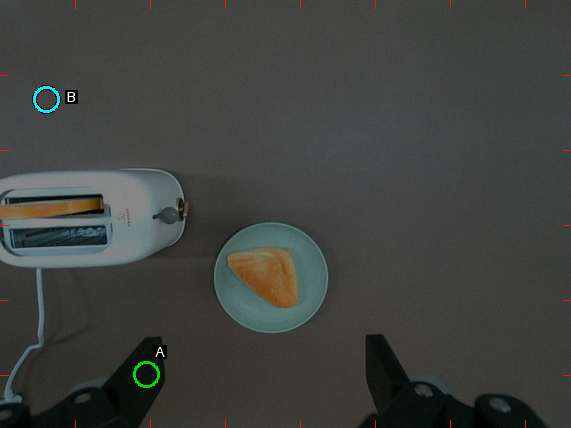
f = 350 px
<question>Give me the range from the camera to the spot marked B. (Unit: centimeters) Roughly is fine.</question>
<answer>58</answer>
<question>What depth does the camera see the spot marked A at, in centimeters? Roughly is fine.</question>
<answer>12</answer>
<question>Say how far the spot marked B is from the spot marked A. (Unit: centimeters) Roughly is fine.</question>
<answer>64</answer>
